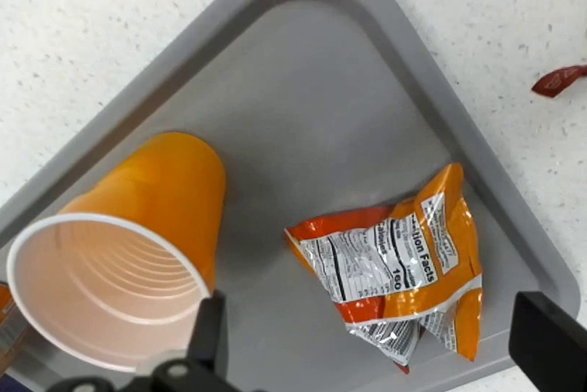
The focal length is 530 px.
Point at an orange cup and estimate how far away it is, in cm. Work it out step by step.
Location: (111, 260)
Endpoints: (42, 334), (222, 205)
Apparent size = √((222 - 42)² + (334 - 205)²) = 221 px
Physical size ≈ 11.1 cm
Depth = focal length × physical size / apparent size = 530 × 11.1 / 221 = 26.6 cm
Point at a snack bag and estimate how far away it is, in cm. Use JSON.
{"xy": [389, 255], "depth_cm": 31.6}
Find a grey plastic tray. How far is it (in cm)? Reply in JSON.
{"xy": [302, 81], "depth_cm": 28.3}
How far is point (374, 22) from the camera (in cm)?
26.1
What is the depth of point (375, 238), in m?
0.32
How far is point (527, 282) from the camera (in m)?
0.34
